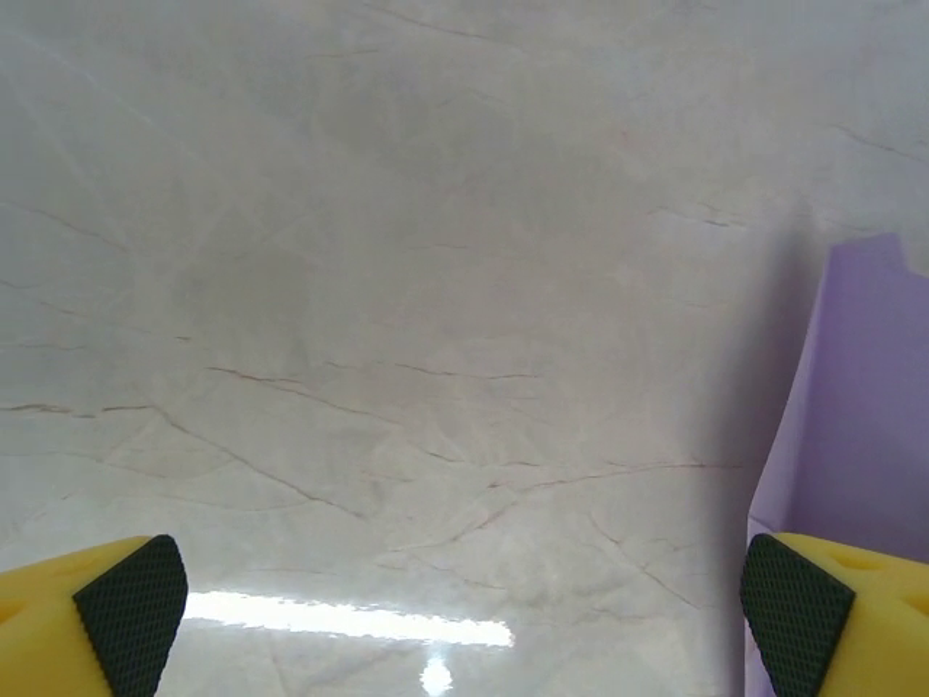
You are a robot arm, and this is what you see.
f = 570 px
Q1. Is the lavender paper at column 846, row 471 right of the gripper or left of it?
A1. right

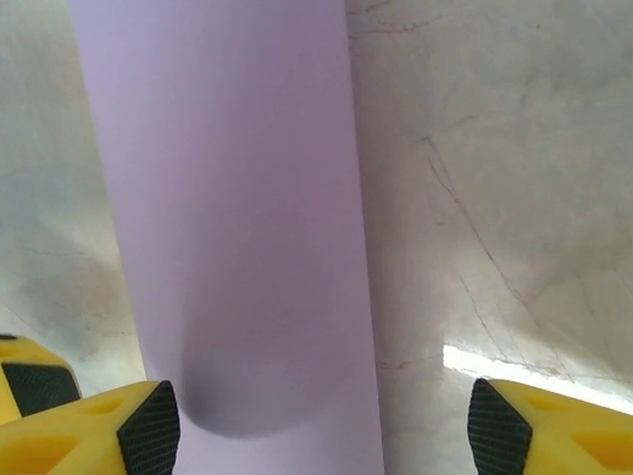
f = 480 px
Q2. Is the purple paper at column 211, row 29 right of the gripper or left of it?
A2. left

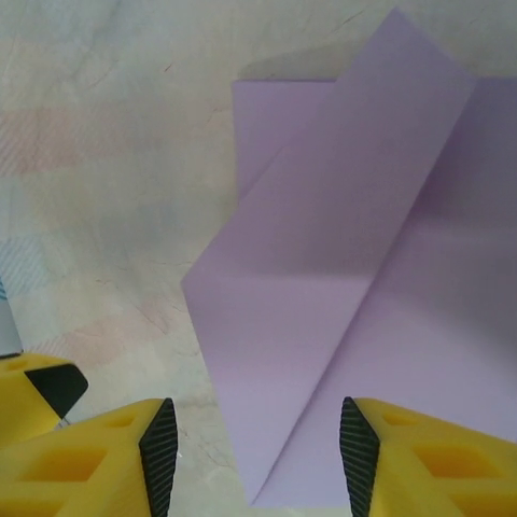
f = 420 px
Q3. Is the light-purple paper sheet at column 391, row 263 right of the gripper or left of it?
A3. right

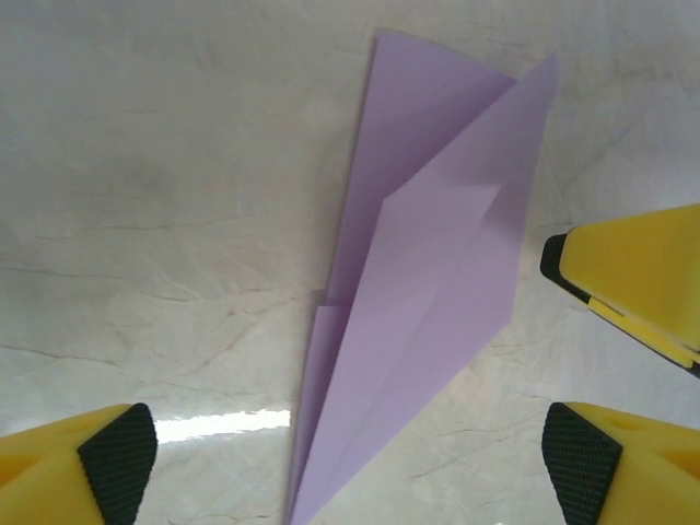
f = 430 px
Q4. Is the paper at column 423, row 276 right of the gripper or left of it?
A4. right

